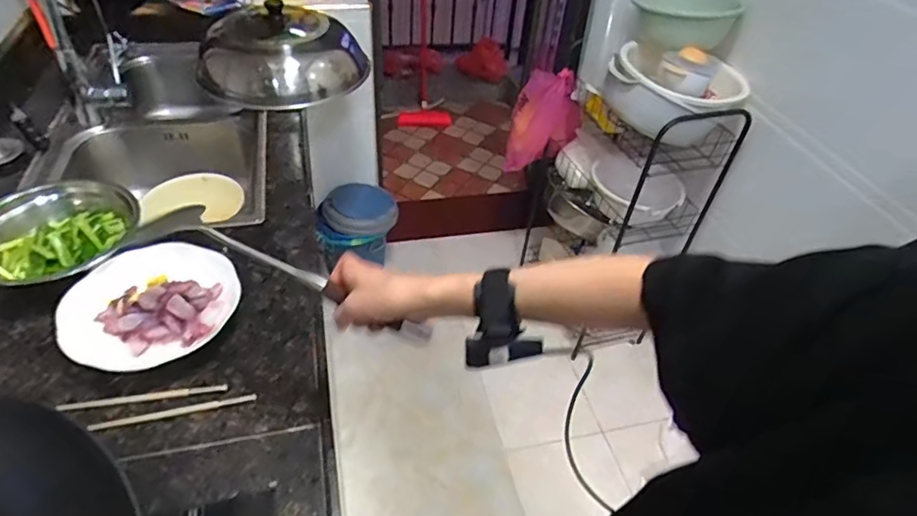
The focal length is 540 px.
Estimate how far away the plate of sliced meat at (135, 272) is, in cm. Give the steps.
Edge pixels: (55, 341), (237, 274)
True span ≈ 25.0 cm
Apparent span = sqrt((237 - 55)^2 + (341 - 274)^2) = 194 px
Distance from the camera = focal length * true span / apparent span = 540 * 25.0 / 194 = 69.6 cm
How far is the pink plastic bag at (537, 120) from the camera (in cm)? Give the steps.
Edge pixels: (540, 69), (521, 170)
True span ≈ 31.1 cm
Apparent span = sqrt((540 - 521)^2 + (170 - 69)^2) = 103 px
Distance from the camera = focal length * true span / apparent span = 540 * 31.1 / 103 = 163.0 cm
